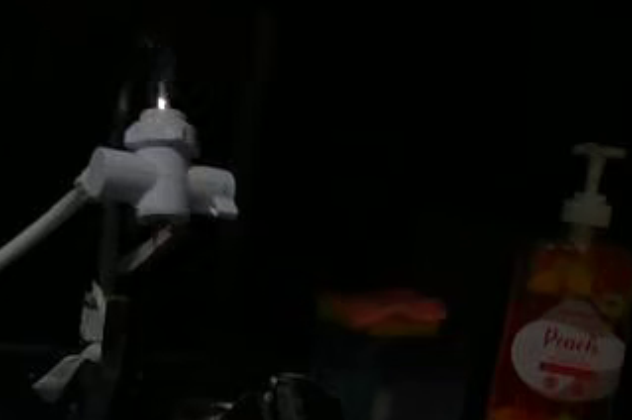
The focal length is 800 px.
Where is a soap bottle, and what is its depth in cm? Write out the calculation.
Location: (563, 343)
Edge pixels: (508, 311), (628, 337)
Size in pixels = √((628 − 508)² + (337 − 311)²) = 123 px
Actual size ≈ 8.5 cm
Depth = focal length × actual size / size in pixels = 800 × 8.5 / 123 = 55.3 cm
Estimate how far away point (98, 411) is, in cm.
60.8
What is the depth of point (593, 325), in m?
0.568
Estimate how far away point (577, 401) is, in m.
0.576
